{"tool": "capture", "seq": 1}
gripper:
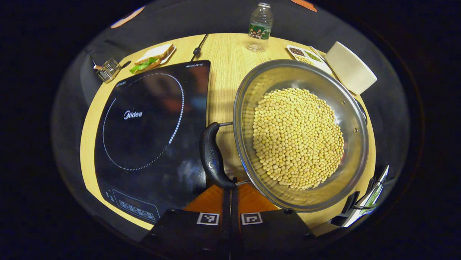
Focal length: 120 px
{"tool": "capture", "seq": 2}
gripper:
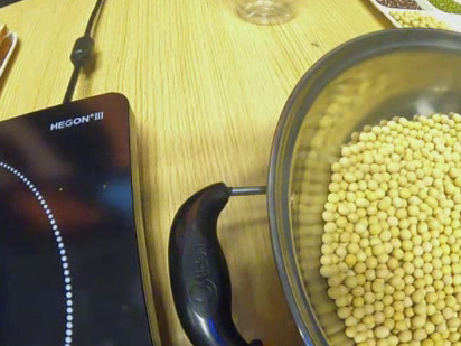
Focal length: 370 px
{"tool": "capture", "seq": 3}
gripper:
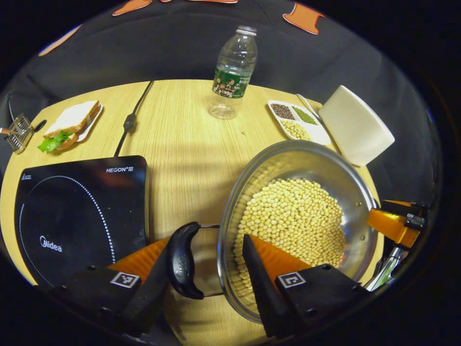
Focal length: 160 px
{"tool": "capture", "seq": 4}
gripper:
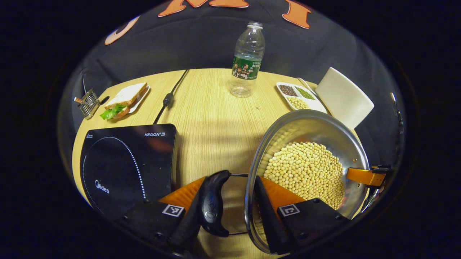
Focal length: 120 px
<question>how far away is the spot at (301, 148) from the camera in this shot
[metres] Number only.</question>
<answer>0.178</answer>
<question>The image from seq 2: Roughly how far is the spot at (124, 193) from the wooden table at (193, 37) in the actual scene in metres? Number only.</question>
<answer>0.210</answer>
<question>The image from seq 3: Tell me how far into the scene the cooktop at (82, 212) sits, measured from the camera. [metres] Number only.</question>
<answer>0.097</answer>
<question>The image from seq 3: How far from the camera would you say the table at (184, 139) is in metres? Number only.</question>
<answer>0.236</answer>
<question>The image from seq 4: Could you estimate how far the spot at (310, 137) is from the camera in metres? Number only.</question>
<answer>0.184</answer>
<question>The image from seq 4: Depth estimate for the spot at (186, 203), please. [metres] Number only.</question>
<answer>0.079</answer>
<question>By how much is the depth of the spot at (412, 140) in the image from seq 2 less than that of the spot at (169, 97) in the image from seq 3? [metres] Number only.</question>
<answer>0.095</answer>
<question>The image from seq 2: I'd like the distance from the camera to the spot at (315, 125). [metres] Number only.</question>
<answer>0.165</answer>
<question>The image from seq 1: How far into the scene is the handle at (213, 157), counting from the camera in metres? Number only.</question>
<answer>0.114</answer>
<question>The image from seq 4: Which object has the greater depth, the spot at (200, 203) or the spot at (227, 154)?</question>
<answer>spot at (227, 154)</answer>
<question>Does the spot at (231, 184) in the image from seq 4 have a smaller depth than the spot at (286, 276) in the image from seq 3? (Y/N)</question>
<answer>N.</answer>
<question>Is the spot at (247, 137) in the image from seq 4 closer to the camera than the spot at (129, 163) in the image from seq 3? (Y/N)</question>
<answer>N.</answer>
